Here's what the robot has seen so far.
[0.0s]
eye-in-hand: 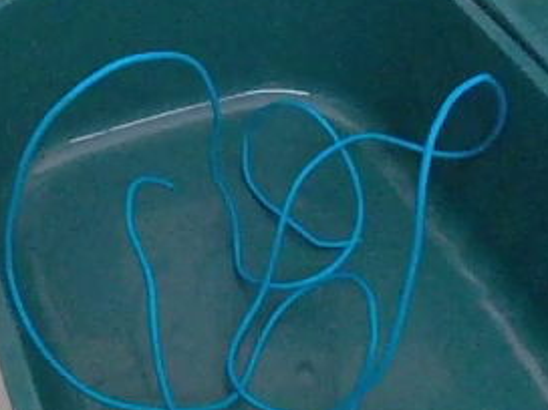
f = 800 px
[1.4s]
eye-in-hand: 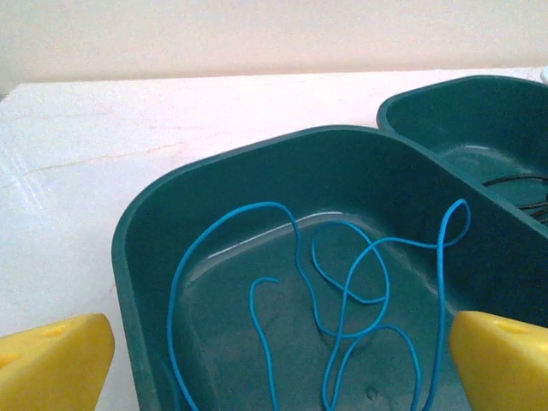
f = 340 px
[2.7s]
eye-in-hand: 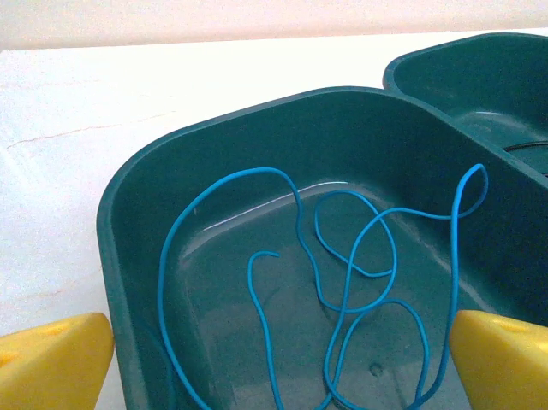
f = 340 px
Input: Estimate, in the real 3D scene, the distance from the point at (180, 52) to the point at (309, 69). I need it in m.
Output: 0.147 m.
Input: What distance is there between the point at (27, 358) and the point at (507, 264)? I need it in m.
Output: 0.169 m.
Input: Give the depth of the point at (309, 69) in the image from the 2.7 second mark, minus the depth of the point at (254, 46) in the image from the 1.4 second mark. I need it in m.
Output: -0.067 m.
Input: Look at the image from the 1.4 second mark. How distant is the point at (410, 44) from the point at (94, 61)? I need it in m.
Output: 0.399 m.
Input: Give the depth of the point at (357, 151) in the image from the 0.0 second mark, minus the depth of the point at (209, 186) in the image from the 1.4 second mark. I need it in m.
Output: 0.117 m.
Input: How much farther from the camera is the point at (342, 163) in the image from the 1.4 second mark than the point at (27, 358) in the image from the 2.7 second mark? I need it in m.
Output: 0.130 m.
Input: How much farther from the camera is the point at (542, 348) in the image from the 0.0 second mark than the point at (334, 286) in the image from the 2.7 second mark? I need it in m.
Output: 0.071 m.
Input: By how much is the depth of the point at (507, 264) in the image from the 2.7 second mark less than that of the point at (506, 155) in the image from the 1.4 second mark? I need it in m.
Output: 0.143 m.
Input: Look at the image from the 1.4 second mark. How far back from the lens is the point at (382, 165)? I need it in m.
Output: 0.188 m.
